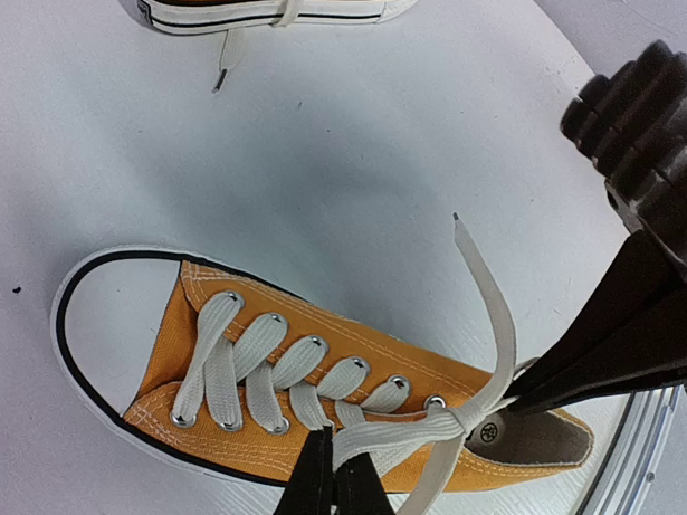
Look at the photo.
> Would you say the spot at pixel (208,293) sits under 7 centimeters away from the camera?
no
> What's the depth of the spot at pixel (172,200) in this frame? Measure in centimeters. Number only.
17.6
> What margin of depth does the spot at pixel (107,235) have over the spot at pixel (361,420)? Measure in centimeters. Number only.
3.6
> From the spot at pixel (361,420), how far is the spot at pixel (208,293)? Measure in centimeters. Number only.
6.9
> What's the camera depth reading for the spot at pixel (204,193)? Measure in centimeters. Number only.
18.3
